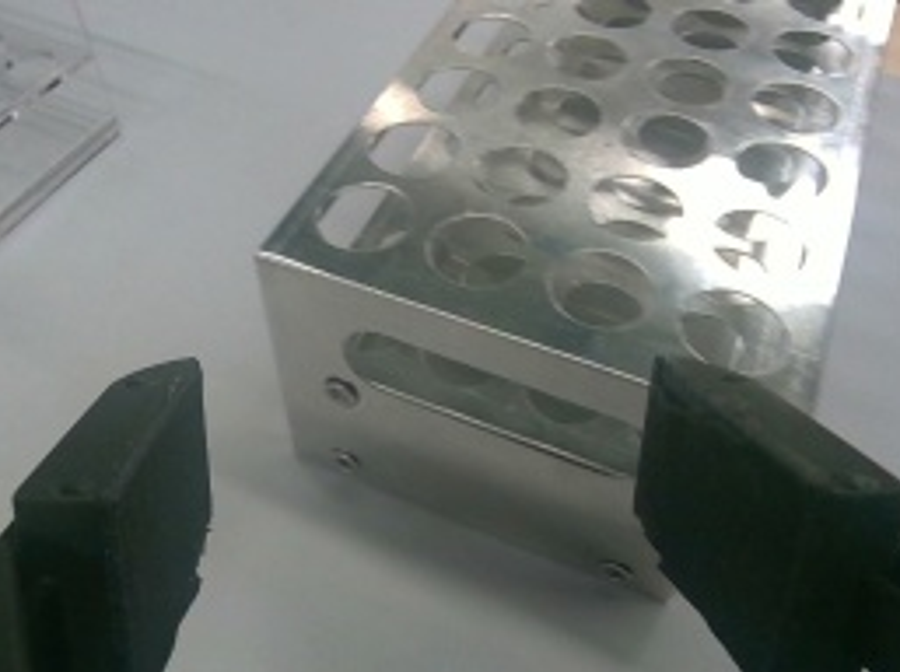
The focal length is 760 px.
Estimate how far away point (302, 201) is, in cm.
15.4
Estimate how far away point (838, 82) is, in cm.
16.9
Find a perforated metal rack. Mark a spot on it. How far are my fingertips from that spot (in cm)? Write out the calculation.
Where the fingertips would meet: at (430, 464), depth ≈ 11.2 cm
Perforated metal rack: at (572, 225), depth ≈ 14.7 cm
Ahead = object depth − fingertip depth = 14.7 − 11.2 = 3.5 cm
Right of the fingertips ≈ 3.0 cm
Down from the fingertips ≈ -4.4 cm
Straight-line distance = √(ahead² + right² + down²) = √(3.5² + 3.0² + (-4.4)²) = 6.4 cm
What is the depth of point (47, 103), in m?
0.254
